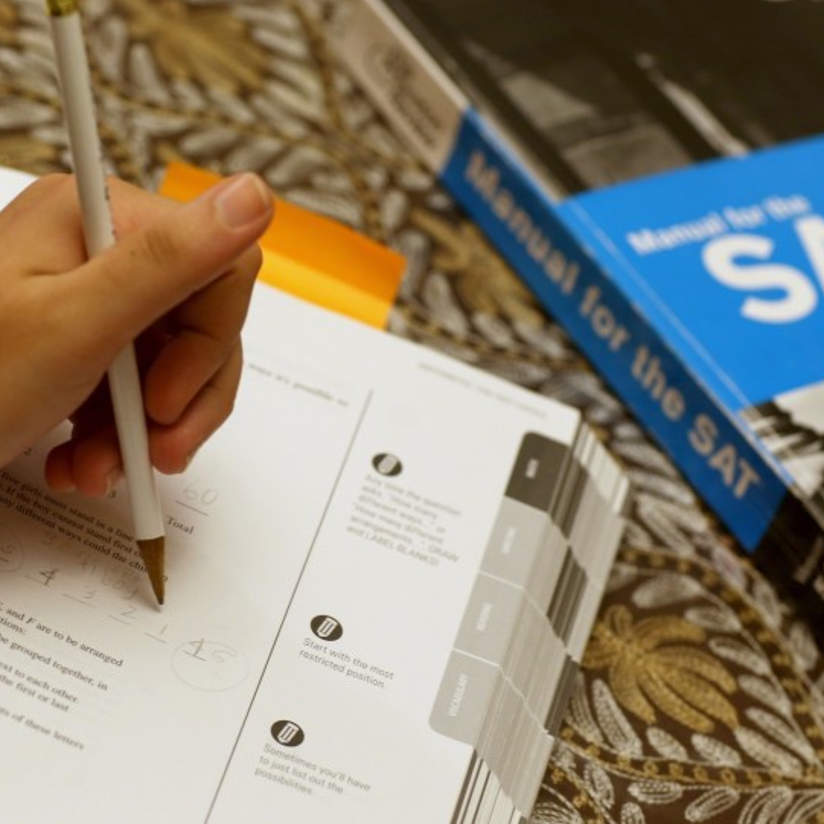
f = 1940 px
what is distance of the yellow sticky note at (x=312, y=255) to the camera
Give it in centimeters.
about 55.2 cm
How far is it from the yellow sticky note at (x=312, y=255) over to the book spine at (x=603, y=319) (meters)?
about 0.087 m
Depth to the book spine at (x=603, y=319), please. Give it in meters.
about 0.562 m
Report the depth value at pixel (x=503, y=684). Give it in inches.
about 18.9 in
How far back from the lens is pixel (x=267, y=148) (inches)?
about 23.3 in
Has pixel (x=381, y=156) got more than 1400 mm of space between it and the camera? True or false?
false
